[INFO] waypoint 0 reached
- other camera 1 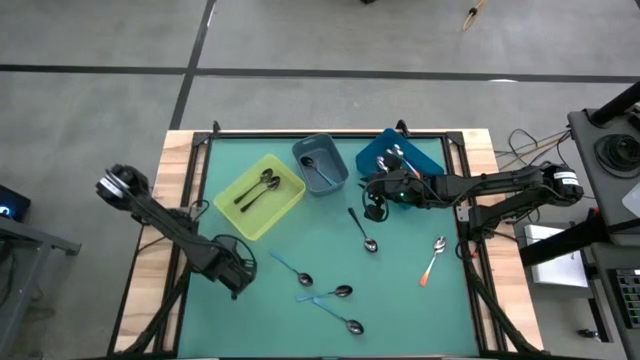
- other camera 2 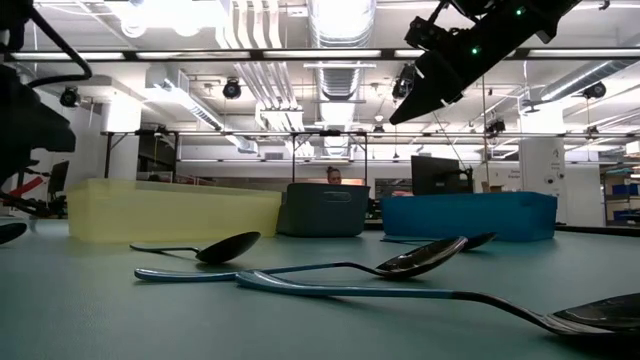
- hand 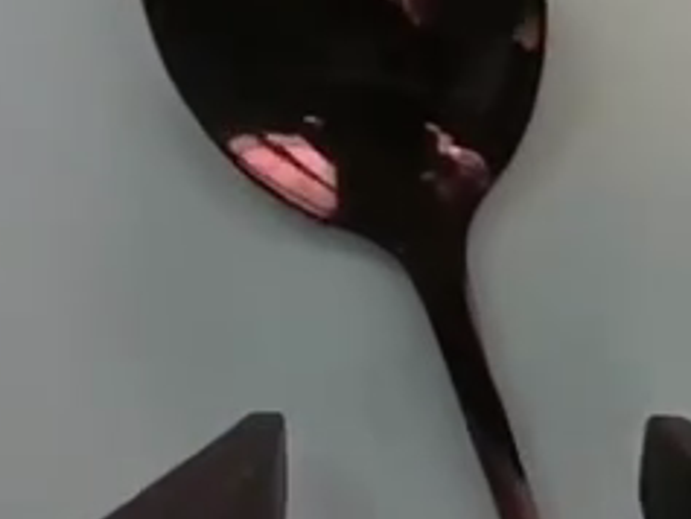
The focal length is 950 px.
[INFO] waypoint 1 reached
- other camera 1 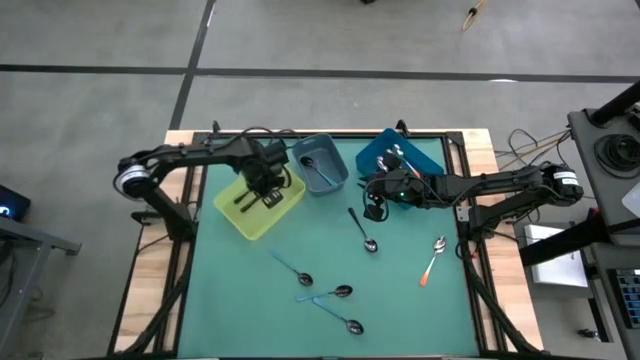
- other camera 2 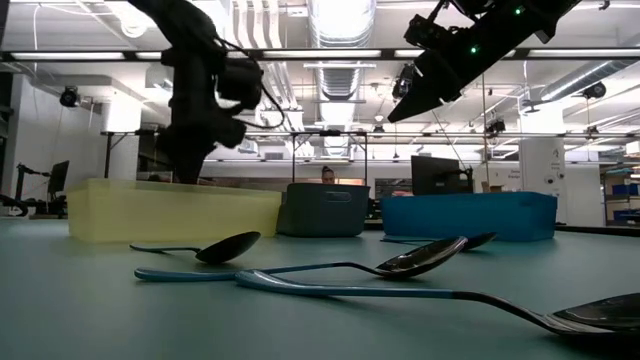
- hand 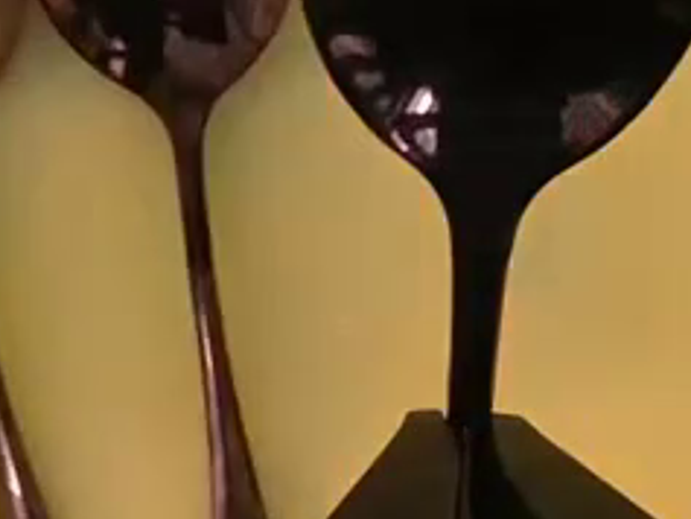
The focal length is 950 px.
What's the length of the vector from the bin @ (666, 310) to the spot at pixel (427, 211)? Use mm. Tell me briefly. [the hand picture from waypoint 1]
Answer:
My estimate is 48 mm.
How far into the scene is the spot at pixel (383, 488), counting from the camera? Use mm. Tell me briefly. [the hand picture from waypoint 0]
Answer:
About 120 mm from the camera.
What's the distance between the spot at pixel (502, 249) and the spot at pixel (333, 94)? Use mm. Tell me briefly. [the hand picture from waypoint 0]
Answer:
roughly 28 mm
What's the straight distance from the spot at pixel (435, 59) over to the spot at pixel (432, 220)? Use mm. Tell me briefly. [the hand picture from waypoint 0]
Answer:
Approximately 18 mm.
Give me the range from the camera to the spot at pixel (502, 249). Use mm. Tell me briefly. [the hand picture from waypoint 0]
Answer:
Close to 110 mm.
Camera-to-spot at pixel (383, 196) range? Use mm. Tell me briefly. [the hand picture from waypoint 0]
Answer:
Roughly 104 mm from the viewpoint.
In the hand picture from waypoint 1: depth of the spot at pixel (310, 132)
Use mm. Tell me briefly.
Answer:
Around 152 mm.
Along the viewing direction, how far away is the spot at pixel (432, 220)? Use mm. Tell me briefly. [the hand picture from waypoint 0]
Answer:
Around 105 mm.
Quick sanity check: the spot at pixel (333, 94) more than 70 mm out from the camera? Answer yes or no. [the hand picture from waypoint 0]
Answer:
Yes
